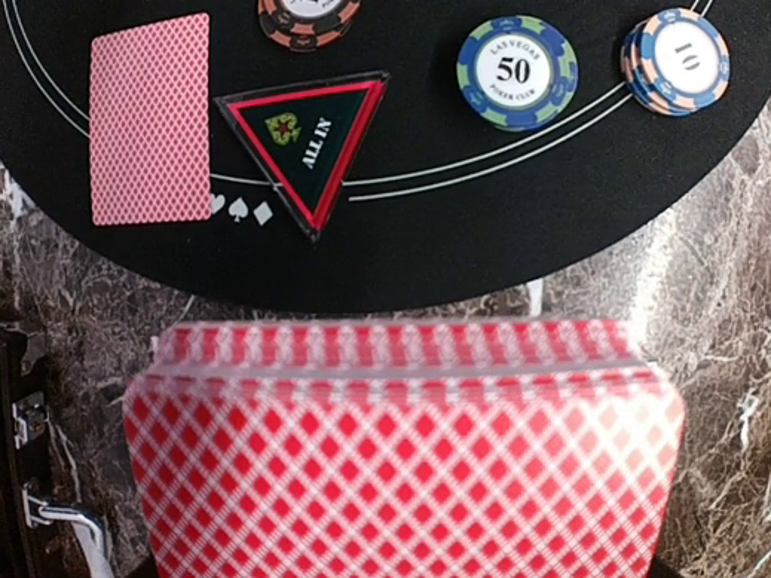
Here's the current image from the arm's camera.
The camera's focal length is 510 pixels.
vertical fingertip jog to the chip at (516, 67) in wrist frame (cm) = 7.6 up
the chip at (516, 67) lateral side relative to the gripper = right
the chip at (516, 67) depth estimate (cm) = 16.5
